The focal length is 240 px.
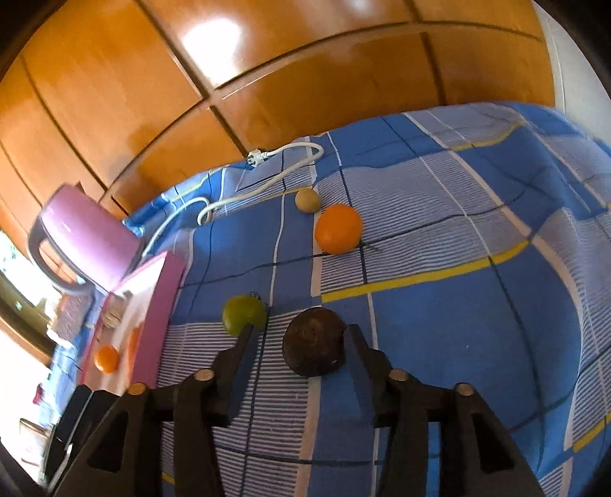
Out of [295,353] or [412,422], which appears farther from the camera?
[295,353]

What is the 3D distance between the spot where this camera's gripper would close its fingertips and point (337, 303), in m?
0.04

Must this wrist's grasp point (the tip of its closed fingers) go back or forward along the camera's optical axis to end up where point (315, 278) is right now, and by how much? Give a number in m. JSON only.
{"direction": "forward", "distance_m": 0.054}

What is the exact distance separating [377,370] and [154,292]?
230mm

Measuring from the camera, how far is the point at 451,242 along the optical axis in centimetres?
14.6

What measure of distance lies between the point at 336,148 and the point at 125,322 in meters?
0.40

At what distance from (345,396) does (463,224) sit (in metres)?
0.15

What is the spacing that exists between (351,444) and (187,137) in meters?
0.51

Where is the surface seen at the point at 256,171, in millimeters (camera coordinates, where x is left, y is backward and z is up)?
(72, -349, 151)

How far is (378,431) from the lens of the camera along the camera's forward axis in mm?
94

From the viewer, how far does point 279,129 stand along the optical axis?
36.9 cm

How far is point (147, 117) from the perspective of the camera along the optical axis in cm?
32.0

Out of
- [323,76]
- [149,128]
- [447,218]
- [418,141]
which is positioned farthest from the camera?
[149,128]

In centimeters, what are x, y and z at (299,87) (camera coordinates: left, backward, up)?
(0.3, -30.8, 29.6)

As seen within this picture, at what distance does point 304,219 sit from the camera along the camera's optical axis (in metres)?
0.24

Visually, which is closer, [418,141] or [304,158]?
[418,141]

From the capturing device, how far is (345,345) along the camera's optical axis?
10.9 cm

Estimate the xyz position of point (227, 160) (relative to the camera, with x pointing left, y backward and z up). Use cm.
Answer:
(14.6, -41.6, 20.9)

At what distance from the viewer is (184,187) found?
1.428 feet

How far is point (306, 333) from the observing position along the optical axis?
13.1 centimetres

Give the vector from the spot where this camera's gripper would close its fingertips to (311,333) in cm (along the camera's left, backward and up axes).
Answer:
(-0.5, -0.1, -0.2)

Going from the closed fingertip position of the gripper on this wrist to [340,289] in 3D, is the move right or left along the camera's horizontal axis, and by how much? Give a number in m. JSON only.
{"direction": "right", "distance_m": 0.027}

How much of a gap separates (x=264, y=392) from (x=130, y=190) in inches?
22.72

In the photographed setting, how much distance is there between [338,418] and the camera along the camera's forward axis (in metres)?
0.11

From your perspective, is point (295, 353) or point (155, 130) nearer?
point (295, 353)

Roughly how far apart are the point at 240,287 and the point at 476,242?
0.20 meters

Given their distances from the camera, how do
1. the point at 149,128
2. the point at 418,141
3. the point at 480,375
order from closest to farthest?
1. the point at 480,375
2. the point at 418,141
3. the point at 149,128
